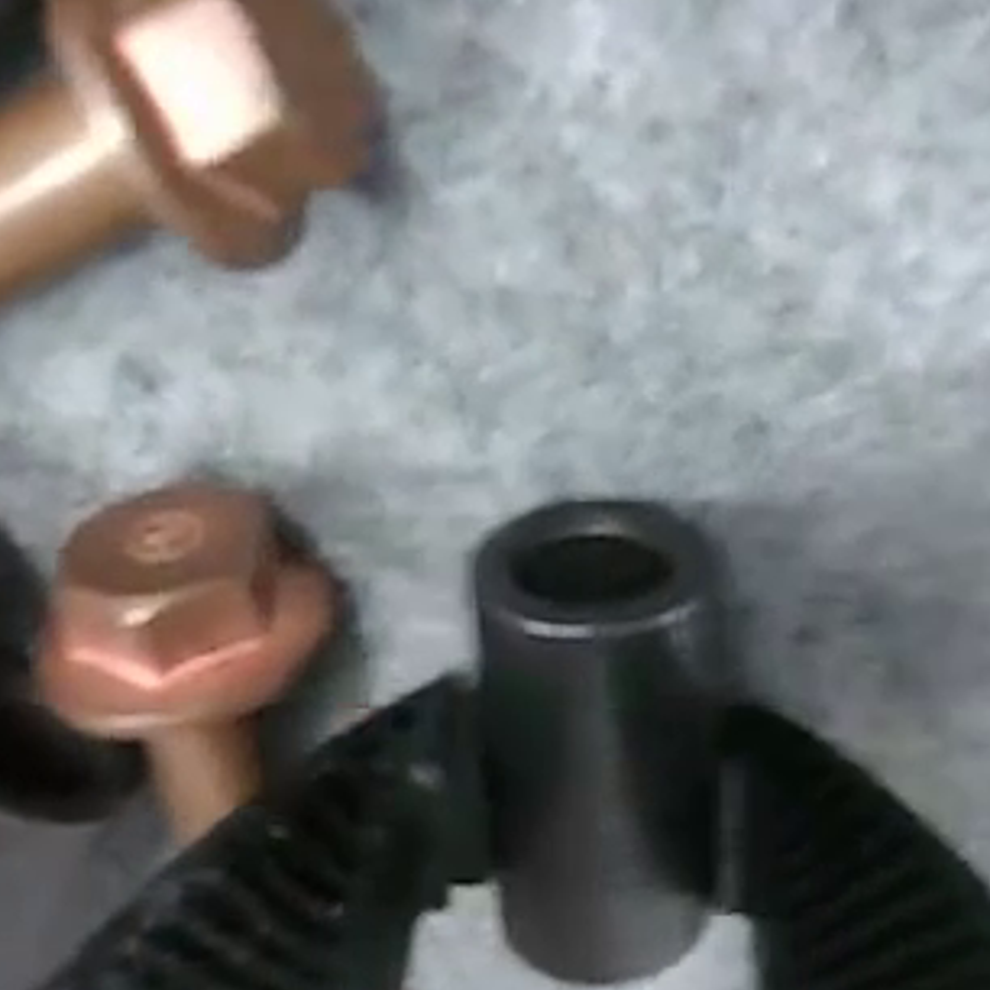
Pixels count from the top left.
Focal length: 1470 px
How wide do my fingers need to spread to hold the short black cylindrical metal sleeve in mm? Leave out the unit.
18
Depth reading at the short black cylindrical metal sleeve in mm? Leave out the unit.
104
How long is the short black cylindrical metal sleeve, as best you can tell in mm? Leave out the unit.
40
